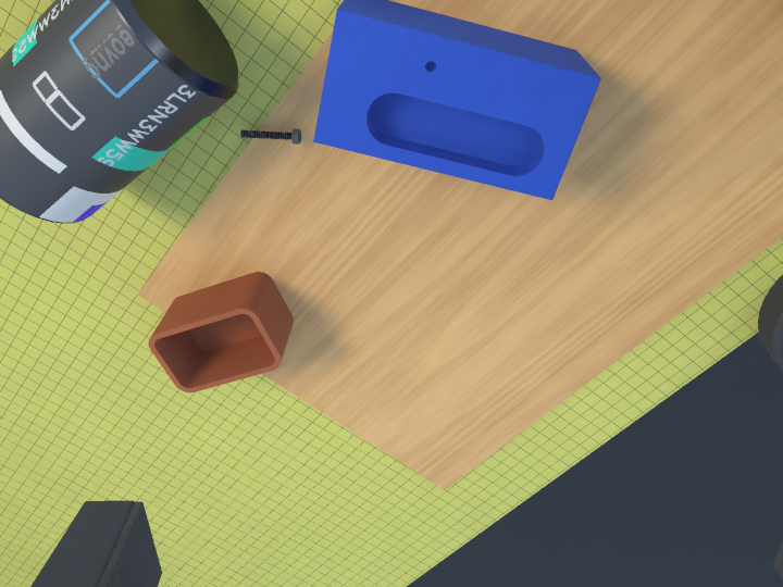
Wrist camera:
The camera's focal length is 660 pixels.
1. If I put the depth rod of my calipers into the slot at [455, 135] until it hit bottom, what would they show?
0.5 inches
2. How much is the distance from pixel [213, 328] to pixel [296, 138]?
5.4 inches
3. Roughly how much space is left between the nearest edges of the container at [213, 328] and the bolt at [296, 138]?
3.2 inches
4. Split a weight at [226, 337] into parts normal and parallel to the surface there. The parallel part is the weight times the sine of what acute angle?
0 degrees
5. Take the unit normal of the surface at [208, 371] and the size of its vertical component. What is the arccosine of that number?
90 degrees
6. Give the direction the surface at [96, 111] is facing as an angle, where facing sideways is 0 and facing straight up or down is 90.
79 degrees
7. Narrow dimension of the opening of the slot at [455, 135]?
0.9 inches
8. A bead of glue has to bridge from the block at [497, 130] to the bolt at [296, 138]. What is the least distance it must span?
0.7 inches
